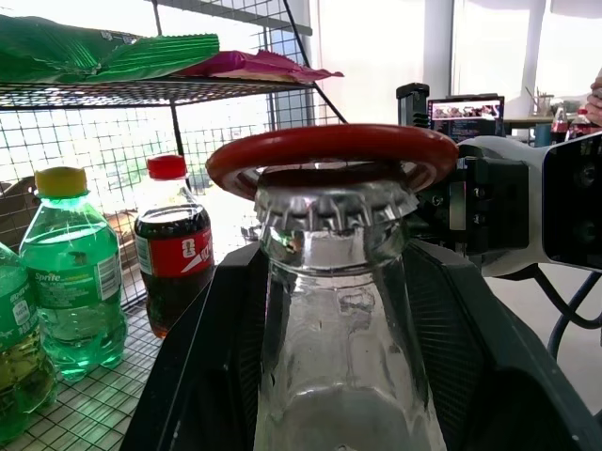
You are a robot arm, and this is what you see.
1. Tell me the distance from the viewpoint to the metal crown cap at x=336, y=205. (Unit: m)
About 0.069 m.
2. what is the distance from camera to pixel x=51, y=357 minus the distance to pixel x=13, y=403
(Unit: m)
About 0.041 m.
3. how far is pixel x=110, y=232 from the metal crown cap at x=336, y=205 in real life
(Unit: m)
About 0.260 m.
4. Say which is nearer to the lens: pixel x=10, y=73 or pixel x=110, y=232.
Pixel x=10, y=73.
